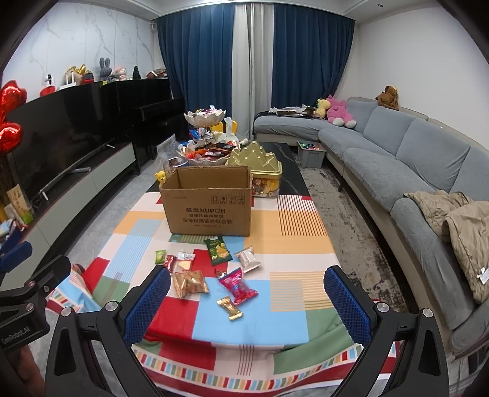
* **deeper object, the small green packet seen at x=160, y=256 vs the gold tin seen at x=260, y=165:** The gold tin
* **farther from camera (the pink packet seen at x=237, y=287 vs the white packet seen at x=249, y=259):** The white packet
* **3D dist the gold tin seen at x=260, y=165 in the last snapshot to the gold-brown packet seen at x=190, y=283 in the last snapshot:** 43.8 cm
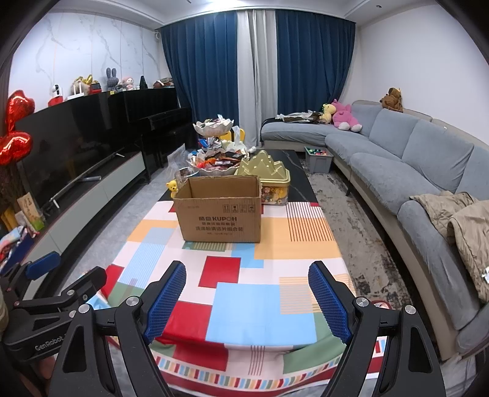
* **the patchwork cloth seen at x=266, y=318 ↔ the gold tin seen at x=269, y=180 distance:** 44.6 cm
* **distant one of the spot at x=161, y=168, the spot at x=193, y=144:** The spot at x=193, y=144
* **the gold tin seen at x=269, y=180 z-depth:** 64.7 cm
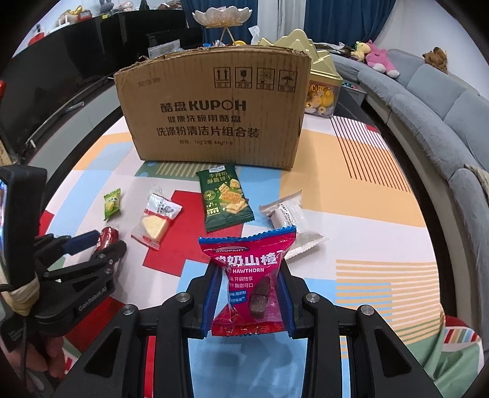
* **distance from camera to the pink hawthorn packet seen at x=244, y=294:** 9.6 cm
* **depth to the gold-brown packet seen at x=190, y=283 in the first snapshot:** 35.3 cm
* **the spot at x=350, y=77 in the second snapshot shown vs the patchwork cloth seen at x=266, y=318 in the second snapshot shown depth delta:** 172.5 cm
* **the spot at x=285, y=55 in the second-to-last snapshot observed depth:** 200.3 cm
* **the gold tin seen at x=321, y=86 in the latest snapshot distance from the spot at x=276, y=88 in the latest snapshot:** 23.0 cm
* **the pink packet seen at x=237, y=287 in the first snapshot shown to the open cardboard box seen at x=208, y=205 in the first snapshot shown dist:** 21.2 cm
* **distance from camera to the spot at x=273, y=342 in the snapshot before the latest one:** 30.0 cm
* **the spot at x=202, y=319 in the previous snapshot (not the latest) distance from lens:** 34.8 cm
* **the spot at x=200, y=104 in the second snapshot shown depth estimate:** 248.7 cm
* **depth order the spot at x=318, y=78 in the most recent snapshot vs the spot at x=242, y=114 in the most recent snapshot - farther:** The spot at x=318, y=78 in the most recent snapshot
